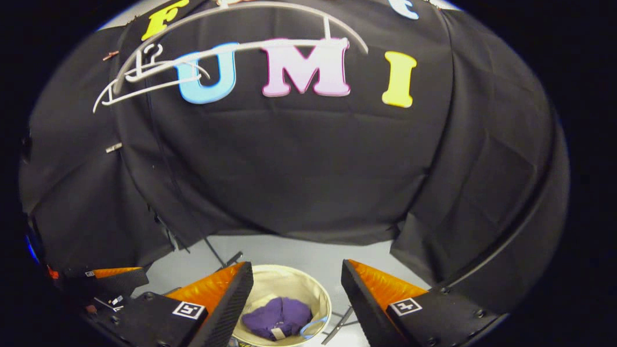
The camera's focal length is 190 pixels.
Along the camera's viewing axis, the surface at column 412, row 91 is 0.52 metres out.
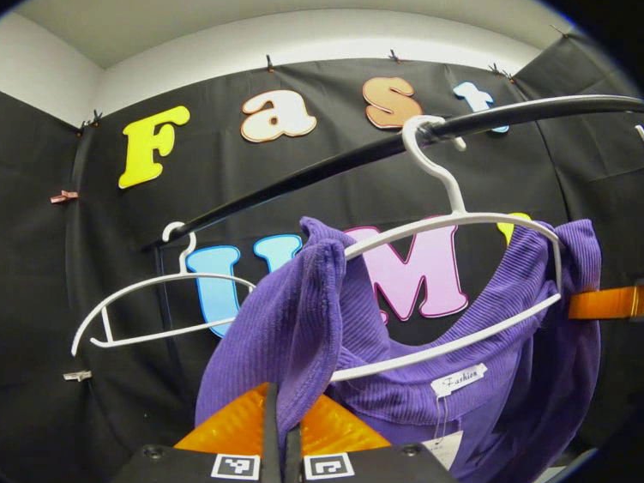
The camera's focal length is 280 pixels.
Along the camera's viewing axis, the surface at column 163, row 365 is 0.66 metres out.
